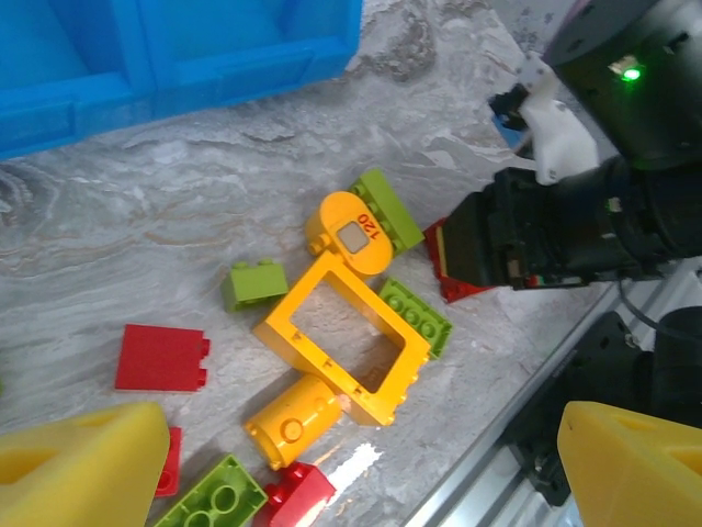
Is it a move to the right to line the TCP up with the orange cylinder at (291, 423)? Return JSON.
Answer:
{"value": false}
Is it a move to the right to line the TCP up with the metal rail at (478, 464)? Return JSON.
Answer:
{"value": true}
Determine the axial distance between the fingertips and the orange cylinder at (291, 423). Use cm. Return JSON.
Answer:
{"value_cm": 10}
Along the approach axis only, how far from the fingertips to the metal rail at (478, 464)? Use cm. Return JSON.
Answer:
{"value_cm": 15}
